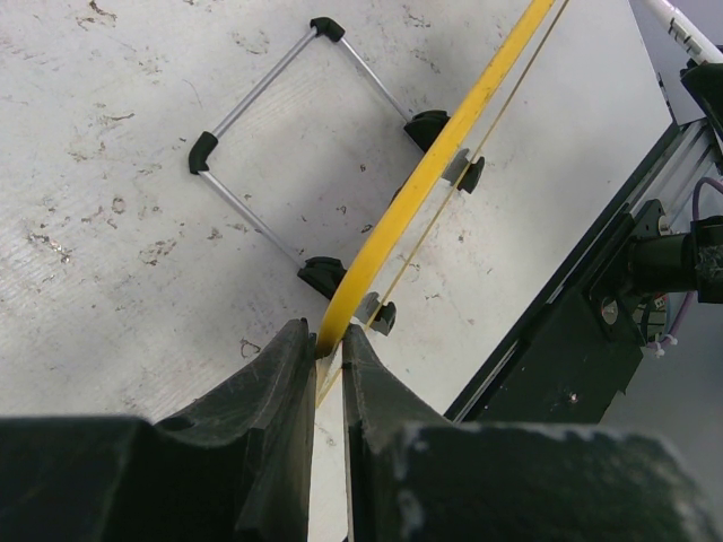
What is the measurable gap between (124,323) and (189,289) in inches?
1.55

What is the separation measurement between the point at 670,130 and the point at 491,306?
0.43 metres

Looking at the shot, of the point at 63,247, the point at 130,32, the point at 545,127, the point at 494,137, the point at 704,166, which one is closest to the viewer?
the point at 63,247

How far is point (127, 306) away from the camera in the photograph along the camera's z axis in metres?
0.26

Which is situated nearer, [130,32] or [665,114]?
[130,32]

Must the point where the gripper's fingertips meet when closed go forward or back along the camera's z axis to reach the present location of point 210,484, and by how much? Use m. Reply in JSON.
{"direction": "back", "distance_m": 0.099}

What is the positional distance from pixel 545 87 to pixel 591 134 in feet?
0.29

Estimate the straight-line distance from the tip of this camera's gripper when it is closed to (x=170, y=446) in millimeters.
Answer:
109

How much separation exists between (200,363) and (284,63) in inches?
7.95

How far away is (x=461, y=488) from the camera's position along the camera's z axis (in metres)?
0.03

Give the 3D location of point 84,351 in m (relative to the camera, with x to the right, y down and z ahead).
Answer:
(-0.144, 0.042, 0.247)

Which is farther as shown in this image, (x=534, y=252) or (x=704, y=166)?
(x=704, y=166)

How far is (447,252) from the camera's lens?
1.320 feet

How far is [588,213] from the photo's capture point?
1.727ft

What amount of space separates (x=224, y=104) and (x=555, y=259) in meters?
0.34

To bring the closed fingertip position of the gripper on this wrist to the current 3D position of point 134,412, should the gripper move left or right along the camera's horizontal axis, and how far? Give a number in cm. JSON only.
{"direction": "left", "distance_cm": 11.2}

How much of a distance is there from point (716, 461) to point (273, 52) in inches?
29.07

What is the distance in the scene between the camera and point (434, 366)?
385 mm

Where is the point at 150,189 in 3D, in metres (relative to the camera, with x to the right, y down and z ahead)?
(-0.119, -0.046, 0.272)

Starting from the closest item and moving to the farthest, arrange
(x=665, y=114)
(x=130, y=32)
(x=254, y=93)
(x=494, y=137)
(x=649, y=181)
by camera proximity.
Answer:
(x=130, y=32) < (x=254, y=93) < (x=494, y=137) < (x=649, y=181) < (x=665, y=114)

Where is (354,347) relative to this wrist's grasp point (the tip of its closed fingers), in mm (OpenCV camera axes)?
(9, -1, -31)

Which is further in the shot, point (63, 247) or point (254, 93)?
point (254, 93)

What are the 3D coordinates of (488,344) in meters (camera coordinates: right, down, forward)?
(0.108, 0.063, 0.422)

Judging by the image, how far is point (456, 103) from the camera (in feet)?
1.38

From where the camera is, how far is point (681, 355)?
24.46 inches

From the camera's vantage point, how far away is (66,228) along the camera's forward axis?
24.6 centimetres

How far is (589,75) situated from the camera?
546mm
